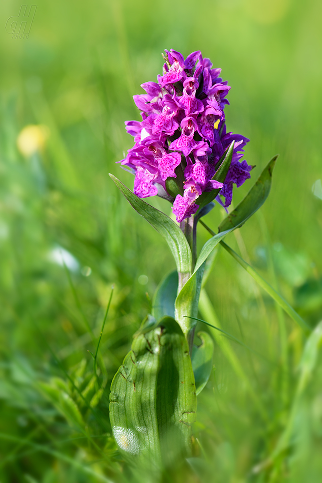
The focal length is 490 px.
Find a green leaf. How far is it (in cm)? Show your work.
Location: (206, 250)
Edge pixels: (175, 318), (276, 156)
Apparent span = √((276 - 175)² + (318 - 156)²) = 191 px
True span ≈ 5.7 cm
Distance = focal length · true span / apparent span = 490 · 5.7 / 191 = 14.6 cm
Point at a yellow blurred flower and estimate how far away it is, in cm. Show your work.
Location: (32, 139)
Edge pixels: (20, 151), (46, 125)
Apparent span = √((46 - 20)² + (151 - 125)²) = 37 px
True span ≈ 2.3 cm
Distance = focal length · true span / apparent span = 490 · 2.3 / 37 = 30.5 cm
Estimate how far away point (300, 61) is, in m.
0.431
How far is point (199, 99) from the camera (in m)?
0.149
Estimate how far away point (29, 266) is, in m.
0.263
